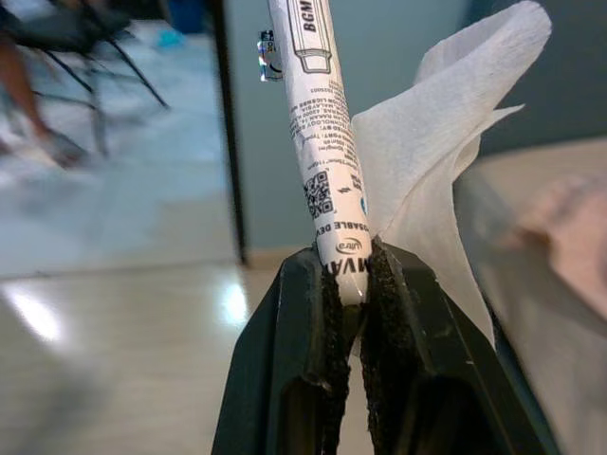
[request] Depth reading at the crumpled white tissue at pixel [447, 161]?
a) 1 cm b) 6 cm c) 12 cm d) 3 cm
[reply] c) 12 cm
[request] Which one's further back, the surface at [459, 106] or the surface at [294, 308]?
a) the surface at [294, 308] b) the surface at [459, 106]
[reply] b) the surface at [459, 106]
[request] Please determine how far apart the crumpled white tissue at pixel [447, 161] and the white marker pen at pixel [319, 132] are.
a) 8 cm b) 4 cm
[reply] b) 4 cm
